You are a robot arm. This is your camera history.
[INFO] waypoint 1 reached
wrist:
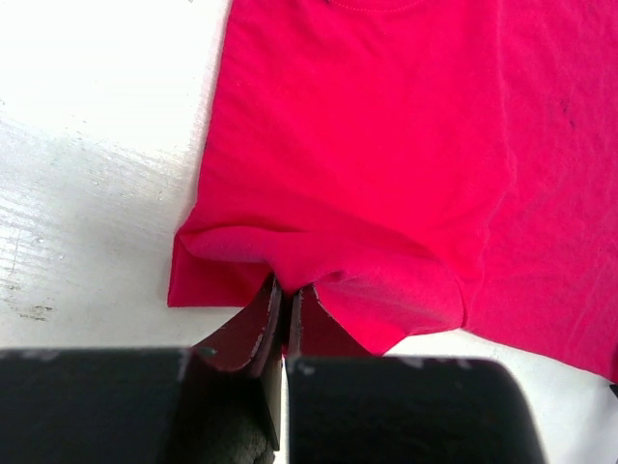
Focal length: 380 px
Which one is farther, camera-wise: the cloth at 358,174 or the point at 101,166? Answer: The cloth at 358,174
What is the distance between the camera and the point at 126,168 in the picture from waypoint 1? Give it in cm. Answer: 14 centimetres
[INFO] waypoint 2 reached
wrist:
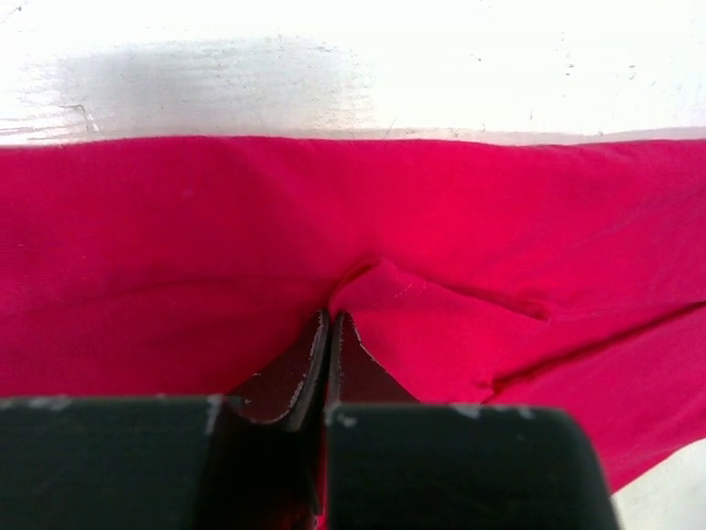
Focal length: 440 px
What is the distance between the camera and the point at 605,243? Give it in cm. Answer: 21 centimetres
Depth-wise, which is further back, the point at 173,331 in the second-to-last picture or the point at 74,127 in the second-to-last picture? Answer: The point at 173,331 in the second-to-last picture
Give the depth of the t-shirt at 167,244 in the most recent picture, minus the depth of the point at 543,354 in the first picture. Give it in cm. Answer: -24 centimetres
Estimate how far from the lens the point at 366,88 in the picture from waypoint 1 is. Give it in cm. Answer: 19 centimetres
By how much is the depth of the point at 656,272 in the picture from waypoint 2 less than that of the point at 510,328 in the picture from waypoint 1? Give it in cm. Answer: 9 centimetres
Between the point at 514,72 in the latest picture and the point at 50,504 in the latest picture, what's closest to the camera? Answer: The point at 50,504 in the latest picture
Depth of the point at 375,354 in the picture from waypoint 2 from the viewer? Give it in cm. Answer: 17 centimetres
